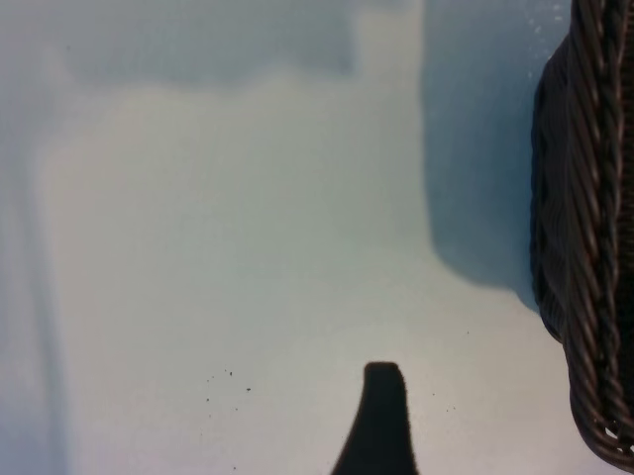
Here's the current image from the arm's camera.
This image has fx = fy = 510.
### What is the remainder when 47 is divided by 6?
The remainder is 5, because 6 multiplied by 7 is 42.

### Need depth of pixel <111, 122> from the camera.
about 272 mm

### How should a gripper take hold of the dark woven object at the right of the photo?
It should grasp the braided rim gently and lift slowly, so that the weave is not crushed or bent.

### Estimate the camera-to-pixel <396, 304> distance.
about 288 mm

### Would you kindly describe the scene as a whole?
The photo looks onto a pale, mostly bare surface with soft bluish shadows and a few dark specks. A dark brown woven object with a braided rim is partly visible along the right side. A blurry black shape, probably part of the gripper, rises from the bottom edge.

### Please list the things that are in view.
A dark woven basket, a pale surface, a blurry dark gripper tip

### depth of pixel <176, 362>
about 291 mm

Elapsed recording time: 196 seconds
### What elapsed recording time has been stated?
The stated elapsed recording time is 196 seconds.

